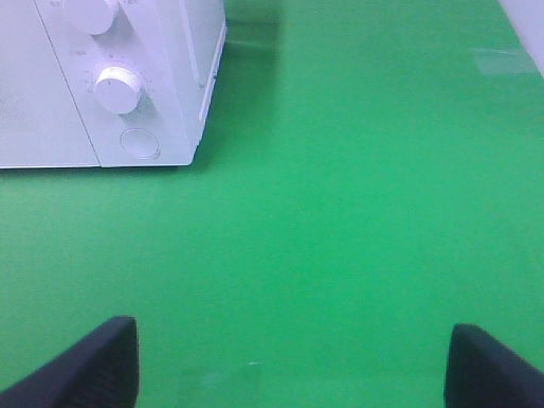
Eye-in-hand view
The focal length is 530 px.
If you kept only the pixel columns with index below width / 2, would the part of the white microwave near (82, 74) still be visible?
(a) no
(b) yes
(b) yes
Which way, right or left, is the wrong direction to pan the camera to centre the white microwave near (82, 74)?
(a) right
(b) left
(a) right
